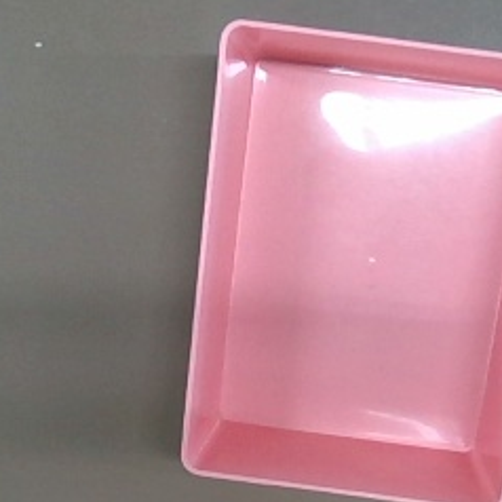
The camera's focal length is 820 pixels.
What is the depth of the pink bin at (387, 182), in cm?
58.5
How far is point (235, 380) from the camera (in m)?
0.69
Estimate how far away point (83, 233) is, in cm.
66.9
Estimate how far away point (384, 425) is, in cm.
69.2
